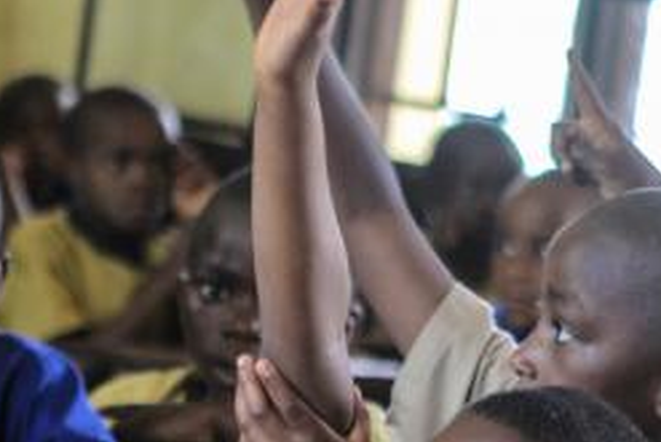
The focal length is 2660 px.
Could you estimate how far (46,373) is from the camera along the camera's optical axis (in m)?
3.01

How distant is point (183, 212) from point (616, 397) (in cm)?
404

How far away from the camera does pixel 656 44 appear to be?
7035 mm

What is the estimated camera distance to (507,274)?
471cm

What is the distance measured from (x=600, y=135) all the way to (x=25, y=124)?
494 centimetres

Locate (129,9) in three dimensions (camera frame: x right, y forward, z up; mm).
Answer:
(-623, 8337, 657)

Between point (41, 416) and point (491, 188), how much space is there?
3310mm

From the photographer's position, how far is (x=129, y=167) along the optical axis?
20.0ft

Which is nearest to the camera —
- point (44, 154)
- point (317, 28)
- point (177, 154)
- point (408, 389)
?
point (317, 28)

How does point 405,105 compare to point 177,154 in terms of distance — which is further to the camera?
point 405,105

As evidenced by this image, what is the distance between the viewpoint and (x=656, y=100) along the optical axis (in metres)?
7.02

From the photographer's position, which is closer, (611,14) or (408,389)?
(408,389)

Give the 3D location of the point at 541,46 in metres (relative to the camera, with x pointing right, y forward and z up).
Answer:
(0.58, 7.29, 0.48)

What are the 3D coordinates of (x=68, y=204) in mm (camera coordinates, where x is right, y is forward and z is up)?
(-679, 6946, 41)

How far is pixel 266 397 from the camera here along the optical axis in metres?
1.77

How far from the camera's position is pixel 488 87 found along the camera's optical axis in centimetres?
737

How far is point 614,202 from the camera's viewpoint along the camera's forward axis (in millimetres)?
2324

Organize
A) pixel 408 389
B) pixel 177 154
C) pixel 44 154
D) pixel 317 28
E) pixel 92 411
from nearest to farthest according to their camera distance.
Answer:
pixel 317 28, pixel 408 389, pixel 92 411, pixel 177 154, pixel 44 154

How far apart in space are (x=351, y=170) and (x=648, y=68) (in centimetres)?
465

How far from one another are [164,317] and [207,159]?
2460 millimetres

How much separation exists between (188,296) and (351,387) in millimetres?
1719

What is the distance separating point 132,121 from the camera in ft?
20.2
